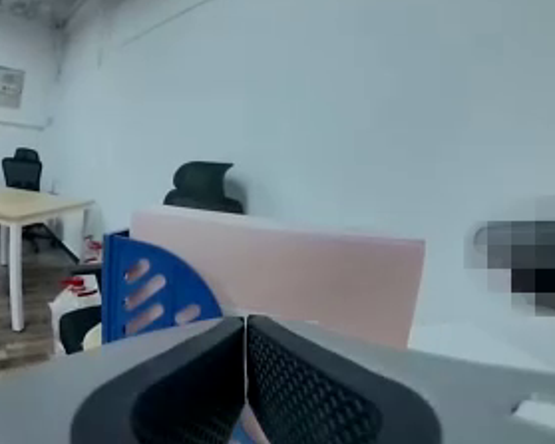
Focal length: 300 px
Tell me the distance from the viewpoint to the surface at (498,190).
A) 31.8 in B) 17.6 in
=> A
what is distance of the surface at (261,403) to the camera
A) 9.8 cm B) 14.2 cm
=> A
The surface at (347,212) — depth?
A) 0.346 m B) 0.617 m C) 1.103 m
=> C
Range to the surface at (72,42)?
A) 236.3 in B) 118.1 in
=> B
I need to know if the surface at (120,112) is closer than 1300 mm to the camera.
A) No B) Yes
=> A
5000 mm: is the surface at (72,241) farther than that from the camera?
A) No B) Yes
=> A
